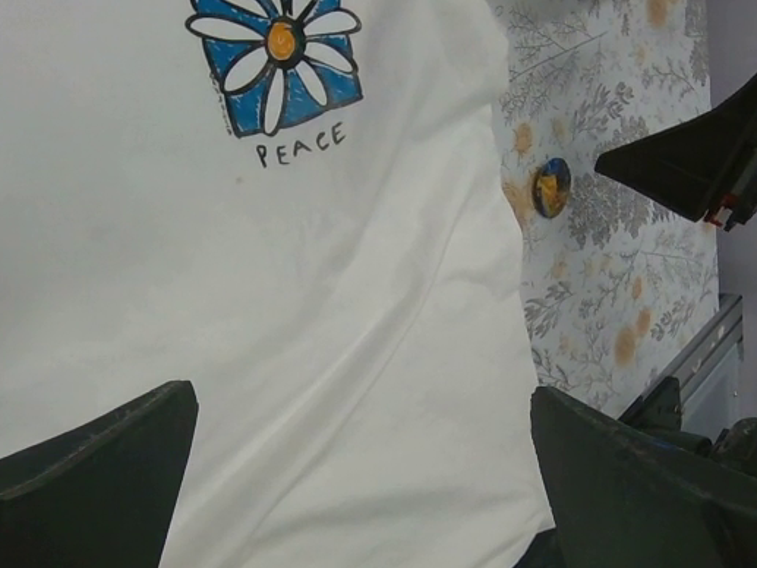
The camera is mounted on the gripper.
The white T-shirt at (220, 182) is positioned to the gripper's left.
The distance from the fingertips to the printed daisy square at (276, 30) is 20 cm.
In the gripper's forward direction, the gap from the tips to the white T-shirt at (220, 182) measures 13 cm.
